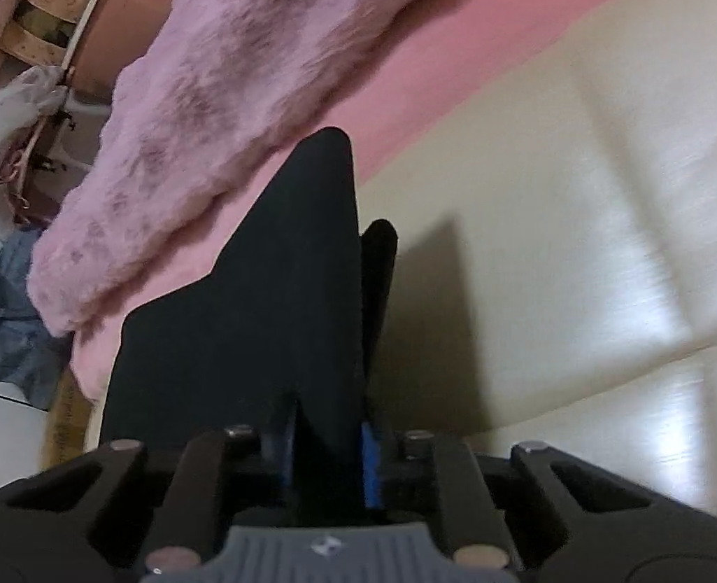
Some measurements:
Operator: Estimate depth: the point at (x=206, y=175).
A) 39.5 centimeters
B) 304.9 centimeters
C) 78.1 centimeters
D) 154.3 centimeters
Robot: A
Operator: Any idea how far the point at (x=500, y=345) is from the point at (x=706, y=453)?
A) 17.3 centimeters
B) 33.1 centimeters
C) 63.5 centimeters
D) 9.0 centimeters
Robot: D
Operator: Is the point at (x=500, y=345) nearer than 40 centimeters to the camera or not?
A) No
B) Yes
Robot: B
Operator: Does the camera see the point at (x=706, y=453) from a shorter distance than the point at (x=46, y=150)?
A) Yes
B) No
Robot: A
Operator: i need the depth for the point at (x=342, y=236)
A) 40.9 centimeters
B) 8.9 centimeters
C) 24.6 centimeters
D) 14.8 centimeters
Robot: D
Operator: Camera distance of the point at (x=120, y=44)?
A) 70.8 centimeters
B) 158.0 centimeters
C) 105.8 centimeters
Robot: B
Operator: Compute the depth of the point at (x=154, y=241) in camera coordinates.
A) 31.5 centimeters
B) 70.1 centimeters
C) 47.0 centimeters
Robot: C
